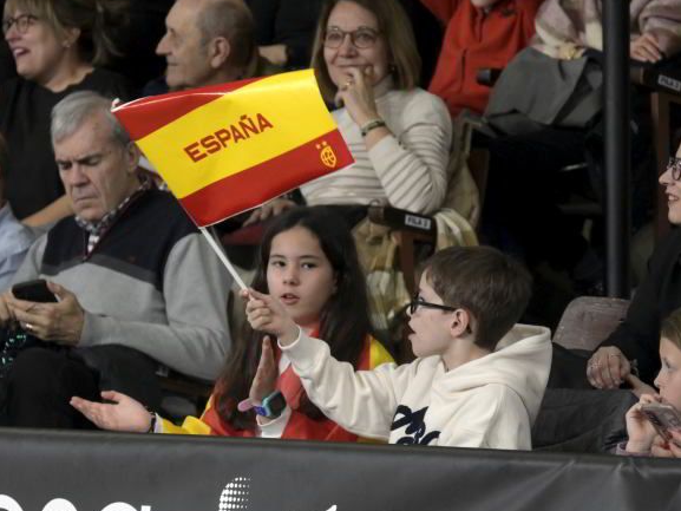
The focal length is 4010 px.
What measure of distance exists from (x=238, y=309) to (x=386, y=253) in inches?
35.5

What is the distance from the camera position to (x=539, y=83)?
45.7 feet

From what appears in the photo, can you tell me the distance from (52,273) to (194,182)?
372cm

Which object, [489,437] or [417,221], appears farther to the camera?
[417,221]

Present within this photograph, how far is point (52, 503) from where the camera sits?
765cm

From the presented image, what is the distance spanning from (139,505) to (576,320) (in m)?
4.28

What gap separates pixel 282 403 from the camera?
10.3 meters

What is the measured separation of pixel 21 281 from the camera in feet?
43.1

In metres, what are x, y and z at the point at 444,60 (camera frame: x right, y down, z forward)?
(0.39, -0.74, 15.18)

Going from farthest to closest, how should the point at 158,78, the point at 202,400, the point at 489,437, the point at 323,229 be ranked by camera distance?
the point at 158,78 → the point at 202,400 → the point at 323,229 → the point at 489,437

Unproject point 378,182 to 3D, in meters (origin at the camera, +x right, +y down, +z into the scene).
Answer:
(0.13, -0.25, 13.46)

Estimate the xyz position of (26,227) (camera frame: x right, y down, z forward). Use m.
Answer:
(-1.10, -0.10, 14.09)

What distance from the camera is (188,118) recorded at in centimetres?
956

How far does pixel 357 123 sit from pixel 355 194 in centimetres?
28

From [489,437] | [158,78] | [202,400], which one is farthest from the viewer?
[158,78]

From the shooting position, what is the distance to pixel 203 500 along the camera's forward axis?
7.44 m

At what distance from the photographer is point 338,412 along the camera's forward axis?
9.85m

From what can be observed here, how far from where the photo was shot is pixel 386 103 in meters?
13.7

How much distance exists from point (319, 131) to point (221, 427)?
1.45 m

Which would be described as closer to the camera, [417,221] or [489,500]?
[489,500]

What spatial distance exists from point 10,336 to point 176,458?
4.84m

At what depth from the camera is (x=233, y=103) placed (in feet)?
31.2

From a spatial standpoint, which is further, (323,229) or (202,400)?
(202,400)
